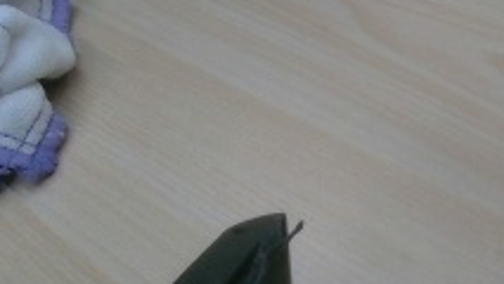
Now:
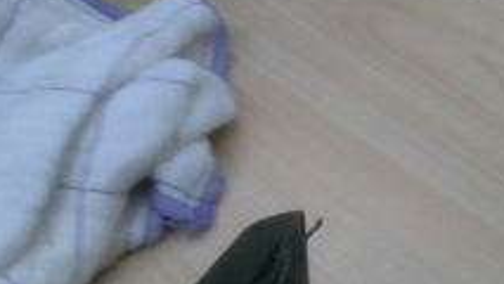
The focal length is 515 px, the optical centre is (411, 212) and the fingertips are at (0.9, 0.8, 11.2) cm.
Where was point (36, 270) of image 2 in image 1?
out of view
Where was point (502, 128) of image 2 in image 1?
[352, 51]
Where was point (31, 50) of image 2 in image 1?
out of view
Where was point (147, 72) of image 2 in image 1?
out of view
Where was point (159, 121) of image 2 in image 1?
out of view
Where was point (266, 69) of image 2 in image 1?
[113, 19]
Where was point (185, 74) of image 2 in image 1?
[3, 18]
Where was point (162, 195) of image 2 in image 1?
out of view
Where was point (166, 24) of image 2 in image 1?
out of view
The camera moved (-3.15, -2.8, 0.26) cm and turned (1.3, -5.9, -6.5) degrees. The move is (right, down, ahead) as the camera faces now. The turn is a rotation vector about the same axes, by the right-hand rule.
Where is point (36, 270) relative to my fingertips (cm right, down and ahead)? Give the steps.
Match in image 1: out of view, so can't triangulate
Depth ~ 16.2 cm
Right of the camera = (x - centre x) * depth / focal length = (36 - 411) * 16.2 / 515 = -11.8 cm
Down from the camera = (y - centre y) * depth / focal length = (270 - 212) * 16.2 / 515 = 1.8 cm
From the fingertips = (right, down, depth) - fingertips = (-11.8, 1.8, 16.2) - (0.9, 0.8, 11.2) = (-12.7, 1.0, 5.0) cm
Between the fingers? no
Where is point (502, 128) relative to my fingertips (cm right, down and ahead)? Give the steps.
Match in image 1: (352, 51)
Lens distortion: small
Corrected for the turn = (352, 51) rotated by (-1.3, 5.9, 6.5) degrees = (423, 62)
Disparity in x = 423 - 502 = -79 px
Pixels from centre = 423 - 411 = 12 px
Depth = (focal length * move right - pixels from centre * move ahead) / disparity = (515 * (-3.15) - 12 * 0.26) / (-79) = (-1622.25 - 3.12) / (-79) = -1625.37 / (-79) = 20.6 cm
Right of the camera = (x - centre x) * depth / focal length = (502 - 411) * 20.6 / 515 = 3.6 cm
Down from the camera = (y - centre y) * depth / focal length = (128 - 212) * 20.6 / 515 = -3.4 cm
From the fingertips = (right, down, depth) - fingertips = (3.6, -3.4, 20.6) - (0.9, 0.8, 11.2) = (2.7, -4.2, 9.4) cm
Between the fingers? no
